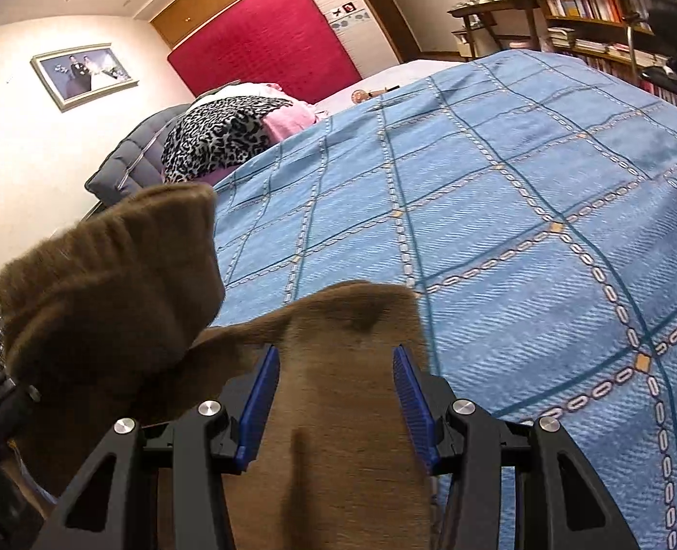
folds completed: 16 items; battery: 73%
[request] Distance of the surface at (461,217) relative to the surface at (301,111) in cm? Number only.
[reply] 139
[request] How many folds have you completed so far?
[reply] I have completed 16 folds so far.
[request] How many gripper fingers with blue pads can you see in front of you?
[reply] I can see two gripper fingers with blue pads.
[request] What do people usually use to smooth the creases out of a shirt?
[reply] A clothes iron
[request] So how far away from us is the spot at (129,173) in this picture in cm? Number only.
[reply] 129
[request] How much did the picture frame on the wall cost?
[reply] I can't tell what the frame cost just from looking at it.
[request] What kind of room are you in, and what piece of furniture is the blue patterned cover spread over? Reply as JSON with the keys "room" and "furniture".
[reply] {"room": "bedroom", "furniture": "bed"}
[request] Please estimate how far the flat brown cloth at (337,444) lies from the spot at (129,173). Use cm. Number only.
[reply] 177
